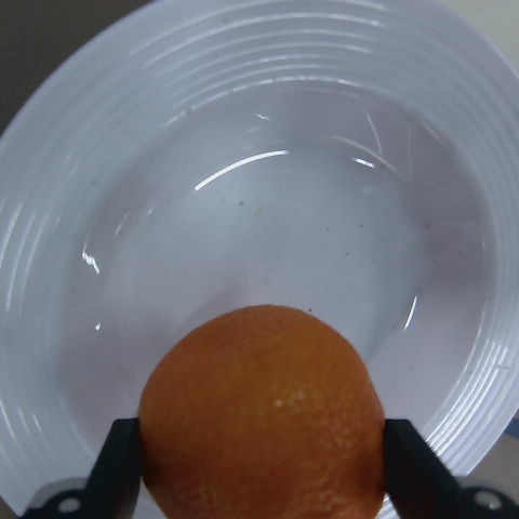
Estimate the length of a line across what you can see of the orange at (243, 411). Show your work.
True size ≈ 7.3 cm
Edges: (140, 411), (382, 411)
Size in pixels = 382 - 140 = 242 px
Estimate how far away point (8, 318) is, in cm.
15.1
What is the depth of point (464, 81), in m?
0.167
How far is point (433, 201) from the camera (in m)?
0.191
